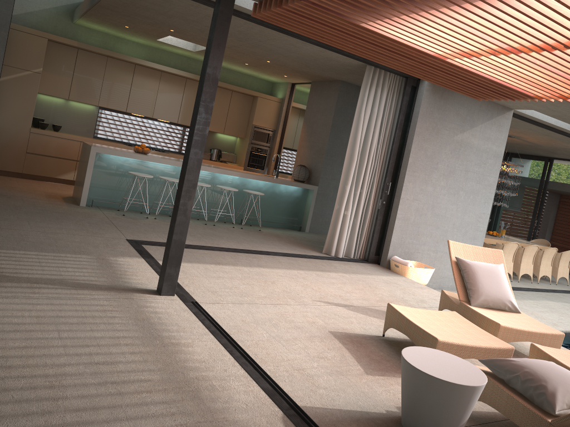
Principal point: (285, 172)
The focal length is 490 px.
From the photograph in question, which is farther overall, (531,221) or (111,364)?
(531,221)

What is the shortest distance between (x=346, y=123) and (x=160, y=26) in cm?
382

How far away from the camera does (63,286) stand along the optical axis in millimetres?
3810

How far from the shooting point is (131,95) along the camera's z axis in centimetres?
956

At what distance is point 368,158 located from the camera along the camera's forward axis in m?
7.55

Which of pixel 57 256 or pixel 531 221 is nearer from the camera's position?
pixel 57 256

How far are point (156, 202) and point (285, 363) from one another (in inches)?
195

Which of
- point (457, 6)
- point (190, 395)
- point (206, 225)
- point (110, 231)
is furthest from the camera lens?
point (206, 225)

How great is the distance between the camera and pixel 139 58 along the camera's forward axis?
9.92 meters

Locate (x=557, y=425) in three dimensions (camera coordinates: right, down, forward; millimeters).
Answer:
(1408, 1308, 2541)

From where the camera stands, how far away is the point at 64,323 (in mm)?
3155

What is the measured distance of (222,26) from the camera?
4023 millimetres

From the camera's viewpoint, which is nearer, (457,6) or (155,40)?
(457,6)

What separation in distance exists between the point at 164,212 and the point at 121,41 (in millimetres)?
3850

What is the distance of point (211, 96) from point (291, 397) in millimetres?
2368

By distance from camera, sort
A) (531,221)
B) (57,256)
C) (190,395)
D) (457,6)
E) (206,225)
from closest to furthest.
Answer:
(190,395) < (457,6) < (57,256) < (206,225) < (531,221)

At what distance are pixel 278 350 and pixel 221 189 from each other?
488 centimetres

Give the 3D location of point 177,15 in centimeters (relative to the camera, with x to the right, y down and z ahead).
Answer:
(-149, -219, 685)

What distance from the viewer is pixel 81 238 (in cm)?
539

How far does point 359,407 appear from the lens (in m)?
2.91

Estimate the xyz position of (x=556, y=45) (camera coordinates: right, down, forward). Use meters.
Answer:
(2.37, -1.11, 4.29)

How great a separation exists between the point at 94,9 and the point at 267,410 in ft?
22.6

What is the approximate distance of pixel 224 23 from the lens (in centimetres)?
402
